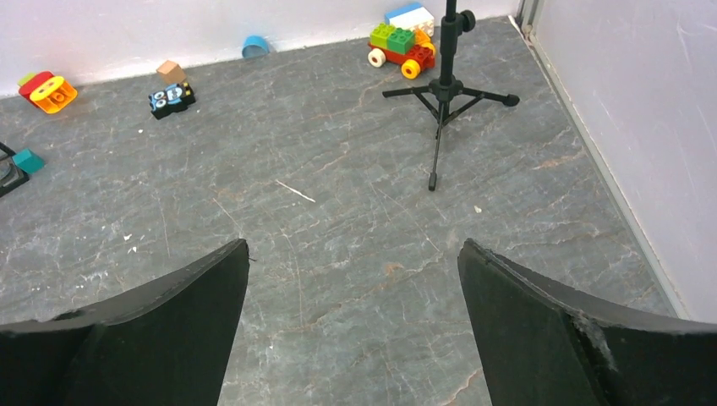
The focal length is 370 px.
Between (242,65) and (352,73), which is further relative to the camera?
(242,65)

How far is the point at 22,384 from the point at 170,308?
0.03m

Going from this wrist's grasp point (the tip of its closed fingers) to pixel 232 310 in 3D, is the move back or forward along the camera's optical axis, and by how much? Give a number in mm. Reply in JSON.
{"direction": "back", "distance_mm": 22}

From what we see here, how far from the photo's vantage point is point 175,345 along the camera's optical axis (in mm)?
88

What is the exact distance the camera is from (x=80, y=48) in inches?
25.95

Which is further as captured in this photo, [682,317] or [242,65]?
[242,65]

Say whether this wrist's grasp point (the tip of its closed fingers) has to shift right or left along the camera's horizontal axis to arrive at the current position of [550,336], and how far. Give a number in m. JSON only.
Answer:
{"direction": "right", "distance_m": 0.044}

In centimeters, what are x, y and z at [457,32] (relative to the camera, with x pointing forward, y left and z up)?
(38.6, -10.7, 18.2)

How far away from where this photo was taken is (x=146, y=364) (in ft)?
0.25

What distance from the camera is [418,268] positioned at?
40.3 cm

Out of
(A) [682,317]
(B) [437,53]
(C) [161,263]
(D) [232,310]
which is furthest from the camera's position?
(B) [437,53]

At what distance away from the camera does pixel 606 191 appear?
423mm

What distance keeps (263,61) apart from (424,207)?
0.41 meters

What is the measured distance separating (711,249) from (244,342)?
18.36 inches

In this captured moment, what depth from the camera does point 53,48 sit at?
65.6 centimetres

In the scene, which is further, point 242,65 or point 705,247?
point 242,65

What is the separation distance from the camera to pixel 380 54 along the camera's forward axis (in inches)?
22.76

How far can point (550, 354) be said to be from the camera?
79 millimetres

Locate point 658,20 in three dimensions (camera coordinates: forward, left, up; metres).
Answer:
(0.375, -0.311, 0.190)

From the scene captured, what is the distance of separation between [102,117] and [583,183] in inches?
29.35

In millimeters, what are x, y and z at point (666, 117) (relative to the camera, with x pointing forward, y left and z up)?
(377, -323, 91)

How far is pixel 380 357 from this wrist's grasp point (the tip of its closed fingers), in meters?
0.25

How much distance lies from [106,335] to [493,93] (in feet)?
1.67

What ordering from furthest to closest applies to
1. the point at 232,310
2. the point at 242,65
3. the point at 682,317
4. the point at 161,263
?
the point at 242,65 > the point at 161,263 > the point at 682,317 > the point at 232,310

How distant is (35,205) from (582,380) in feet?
2.29

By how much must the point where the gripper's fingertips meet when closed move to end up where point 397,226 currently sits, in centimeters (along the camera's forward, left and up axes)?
(28.6, -5.0, -0.9)

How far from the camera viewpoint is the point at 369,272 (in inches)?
16.09
